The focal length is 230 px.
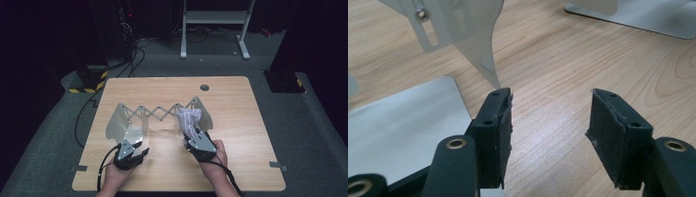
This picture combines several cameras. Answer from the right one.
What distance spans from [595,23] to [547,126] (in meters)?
0.141

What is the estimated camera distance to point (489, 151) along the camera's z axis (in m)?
0.077

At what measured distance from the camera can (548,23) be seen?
0.241 metres

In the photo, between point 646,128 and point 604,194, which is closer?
point 646,128

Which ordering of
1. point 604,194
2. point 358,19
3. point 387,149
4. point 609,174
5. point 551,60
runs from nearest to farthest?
point 609,174 → point 604,194 → point 387,149 → point 551,60 → point 358,19

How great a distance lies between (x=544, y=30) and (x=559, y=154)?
0.454ft

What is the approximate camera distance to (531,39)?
0.224m

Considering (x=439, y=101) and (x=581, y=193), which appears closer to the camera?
(x=581, y=193)

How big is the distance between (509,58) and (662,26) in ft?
0.524

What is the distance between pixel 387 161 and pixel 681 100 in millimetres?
206

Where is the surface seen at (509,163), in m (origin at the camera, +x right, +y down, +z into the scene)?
(-0.008, 0.040, 0.140)

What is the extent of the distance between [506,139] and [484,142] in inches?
0.61

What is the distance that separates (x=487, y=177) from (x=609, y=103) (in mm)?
52

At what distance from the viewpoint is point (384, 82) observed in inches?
7.66

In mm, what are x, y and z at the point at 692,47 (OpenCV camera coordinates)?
(157, -47, 200)

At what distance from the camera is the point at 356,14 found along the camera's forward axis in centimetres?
27.8

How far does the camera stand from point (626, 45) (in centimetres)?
20.8

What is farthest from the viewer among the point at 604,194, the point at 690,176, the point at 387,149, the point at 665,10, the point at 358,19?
the point at 358,19

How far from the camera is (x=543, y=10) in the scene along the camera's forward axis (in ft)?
0.853

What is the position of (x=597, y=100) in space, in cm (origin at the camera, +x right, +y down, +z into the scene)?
(3.2, 0.1, 9.5)

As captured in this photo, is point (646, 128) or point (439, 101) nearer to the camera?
point (646, 128)

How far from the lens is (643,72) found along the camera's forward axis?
0.183m

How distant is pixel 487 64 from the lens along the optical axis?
16.3 centimetres
